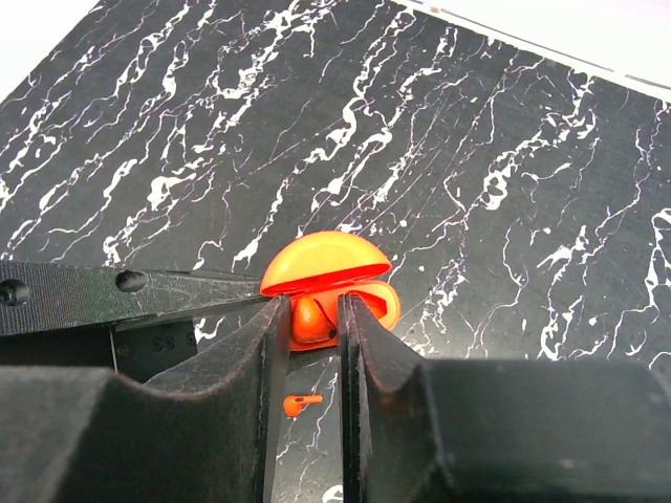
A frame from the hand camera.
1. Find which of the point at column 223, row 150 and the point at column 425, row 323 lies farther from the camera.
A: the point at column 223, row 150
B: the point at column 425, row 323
A
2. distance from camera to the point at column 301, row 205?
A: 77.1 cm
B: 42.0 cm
B
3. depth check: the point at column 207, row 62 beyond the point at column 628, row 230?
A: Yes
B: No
A
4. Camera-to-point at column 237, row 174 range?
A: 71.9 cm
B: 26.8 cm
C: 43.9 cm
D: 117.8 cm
C
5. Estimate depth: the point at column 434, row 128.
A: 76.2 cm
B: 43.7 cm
B
